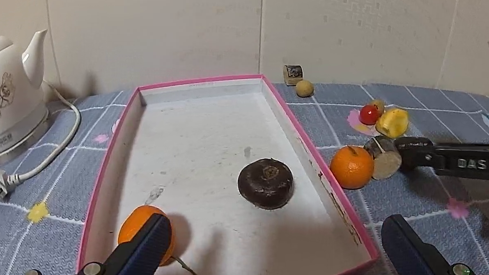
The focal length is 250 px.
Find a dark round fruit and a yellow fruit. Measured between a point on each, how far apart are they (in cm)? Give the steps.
Dark round fruit: pixel (266, 184), depth ≈ 19.1 cm
Yellow fruit: pixel (392, 122), depth ≈ 29.5 cm
Offset across the image ≈ 16.4 cm
Depth offset = 29.5 - 19.1 = 10.4 cm
Straight-line distance = sqrt(offset across the image^2 + depth offset^2) = sqrt(16.4^2 + 10.4^2) = 19.4 cm
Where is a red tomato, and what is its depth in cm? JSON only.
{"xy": [368, 114], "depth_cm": 31.4}
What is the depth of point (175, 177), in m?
0.221
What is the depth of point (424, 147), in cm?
19.7
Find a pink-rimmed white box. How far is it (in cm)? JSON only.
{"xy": [354, 227], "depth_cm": 15.9}
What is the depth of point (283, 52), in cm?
40.1
